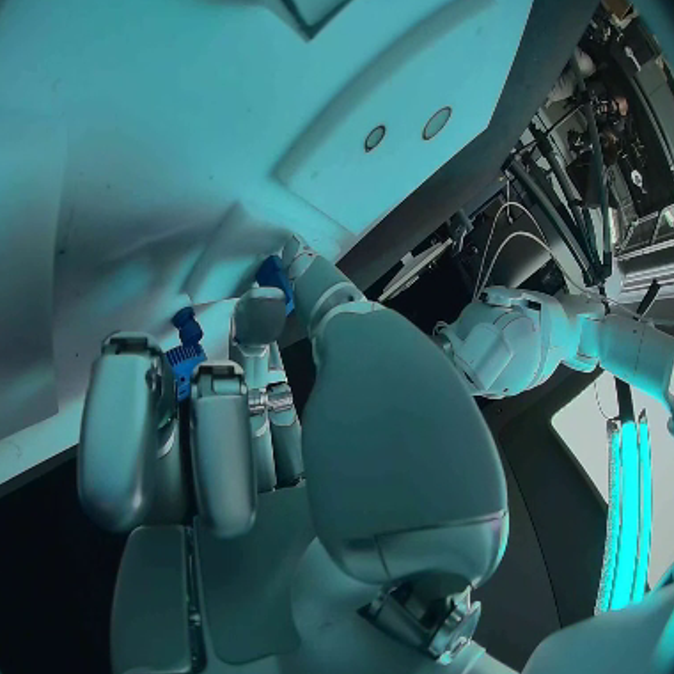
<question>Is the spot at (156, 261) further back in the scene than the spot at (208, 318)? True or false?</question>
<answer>False.</answer>
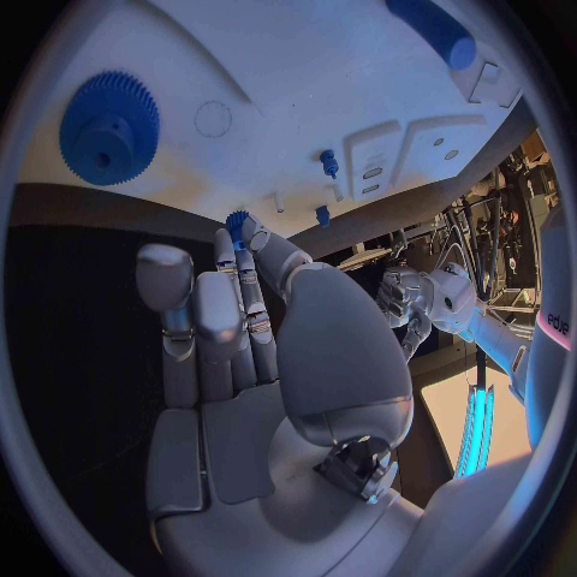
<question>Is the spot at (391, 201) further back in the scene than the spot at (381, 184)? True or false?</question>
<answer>True.</answer>
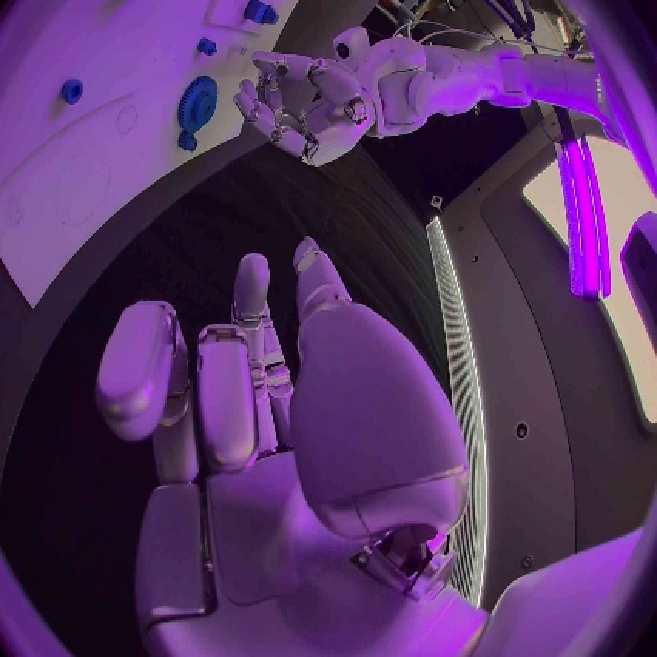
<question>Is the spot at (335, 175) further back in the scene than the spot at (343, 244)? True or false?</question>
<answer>True.</answer>
